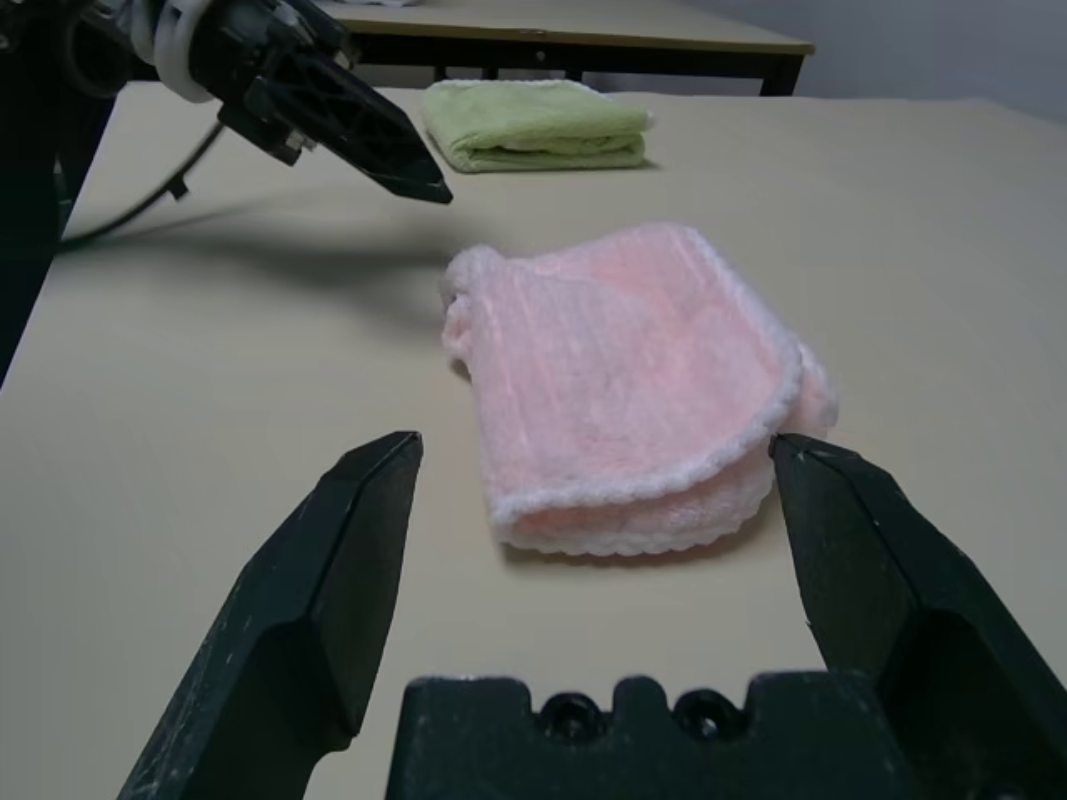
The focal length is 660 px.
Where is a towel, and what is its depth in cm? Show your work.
Pixel: (627, 390)
Edge pixels: (476, 411), (822, 368)
Apparent size = √((822 − 476)² + (411 − 368)²) = 349 px
True size ≈ 13.3 cm
Distance = focal length × true size / apparent size = 660 × 13.3 / 349 = 25.2 cm
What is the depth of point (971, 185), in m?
0.632
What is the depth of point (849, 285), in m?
0.410
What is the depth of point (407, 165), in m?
0.299
